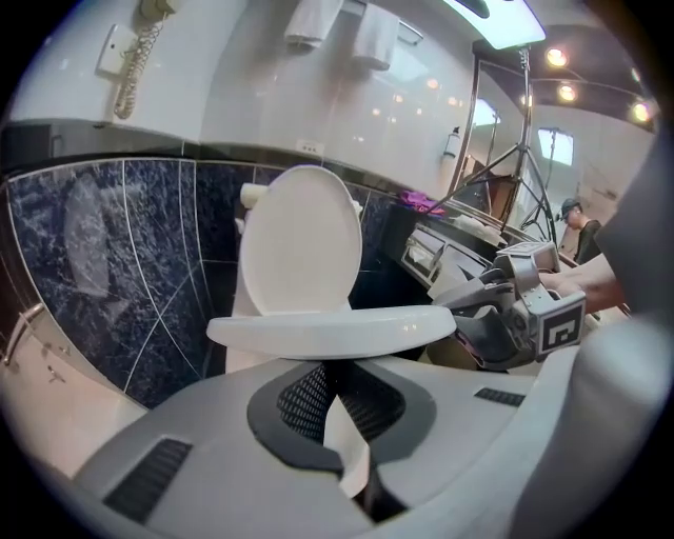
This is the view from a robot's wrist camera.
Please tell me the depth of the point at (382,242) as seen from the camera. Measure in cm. 75.8 centimetres
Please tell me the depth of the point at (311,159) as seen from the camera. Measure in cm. 51.6 centimetres
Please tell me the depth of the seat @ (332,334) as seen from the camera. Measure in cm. 8.6 centimetres
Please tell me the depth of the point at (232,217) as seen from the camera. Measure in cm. 54.7 centimetres
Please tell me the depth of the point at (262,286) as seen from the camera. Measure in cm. 43.9 centimetres
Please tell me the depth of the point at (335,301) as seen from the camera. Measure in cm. 53.0 centimetres
